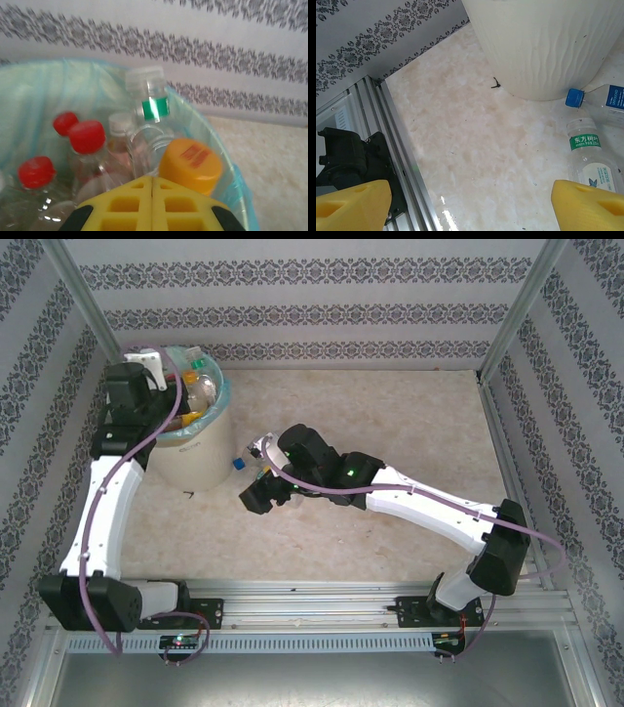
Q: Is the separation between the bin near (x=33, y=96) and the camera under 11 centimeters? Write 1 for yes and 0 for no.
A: 0
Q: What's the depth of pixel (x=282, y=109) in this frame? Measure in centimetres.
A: 65.1 centimeters
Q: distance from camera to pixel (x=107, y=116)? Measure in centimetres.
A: 25.8 centimeters
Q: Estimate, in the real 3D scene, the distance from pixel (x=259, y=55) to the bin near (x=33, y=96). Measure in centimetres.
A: 51.2 centimeters
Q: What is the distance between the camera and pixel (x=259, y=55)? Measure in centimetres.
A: 48.3 centimeters
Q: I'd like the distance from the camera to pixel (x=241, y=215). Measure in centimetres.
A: 13.7 centimeters
